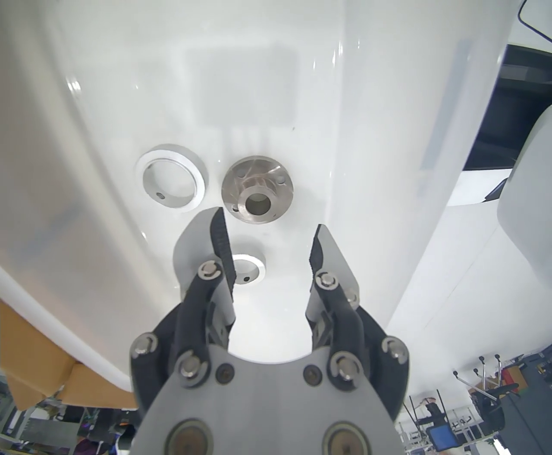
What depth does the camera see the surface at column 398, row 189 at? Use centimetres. 17.4 centimetres.
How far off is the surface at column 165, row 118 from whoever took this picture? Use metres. 0.133 metres.
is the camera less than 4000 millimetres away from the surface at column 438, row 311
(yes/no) Yes.
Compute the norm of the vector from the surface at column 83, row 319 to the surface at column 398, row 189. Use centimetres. 25.3 centimetres.
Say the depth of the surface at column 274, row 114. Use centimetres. 13.5 centimetres.
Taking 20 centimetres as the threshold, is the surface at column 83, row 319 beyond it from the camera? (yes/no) No.
